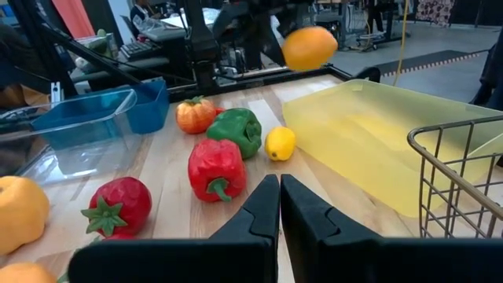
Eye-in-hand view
In the real scene, the red tomato at (118, 212) and the yellow tray at (351, 121) are separated by 408 mm, point to point.
The distance from the camera to the green pepper at (236, 126) comes out to 383 mm.
The actual distance between the green pepper at (236, 126) and the red pepper at (217, 170) is close to 100 mm.
